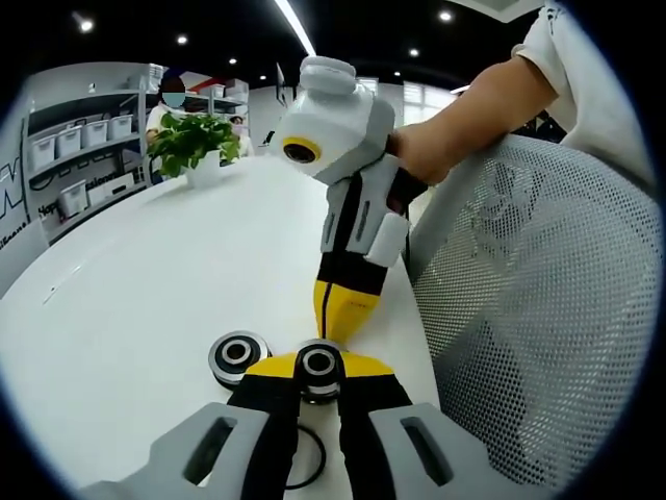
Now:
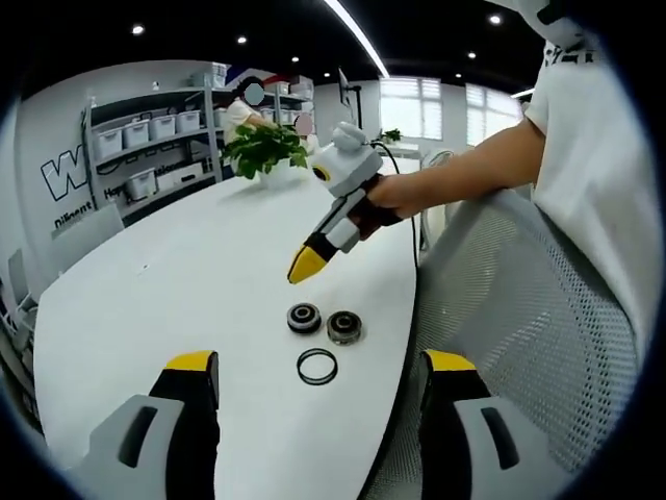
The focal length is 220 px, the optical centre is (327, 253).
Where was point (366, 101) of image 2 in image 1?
hidden
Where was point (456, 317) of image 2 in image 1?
[495, 313]
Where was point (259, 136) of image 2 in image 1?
[186, 127]
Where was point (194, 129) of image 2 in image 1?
[125, 135]
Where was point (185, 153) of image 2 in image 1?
[117, 163]
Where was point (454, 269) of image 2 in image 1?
[463, 247]
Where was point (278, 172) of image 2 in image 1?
[206, 167]
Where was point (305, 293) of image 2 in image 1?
[239, 312]
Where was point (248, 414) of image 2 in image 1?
out of view
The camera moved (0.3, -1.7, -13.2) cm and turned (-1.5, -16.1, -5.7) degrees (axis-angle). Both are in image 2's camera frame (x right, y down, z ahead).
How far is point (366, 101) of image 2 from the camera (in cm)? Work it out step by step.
Same point in image 1: hidden, so can't triangulate
Estimated depth ≈ 471.3 cm
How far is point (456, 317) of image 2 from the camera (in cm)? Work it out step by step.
Same point in image 1: (495, 313)
Lens distortion: too large to triangulate
Estimated depth ≈ 22.2 cm
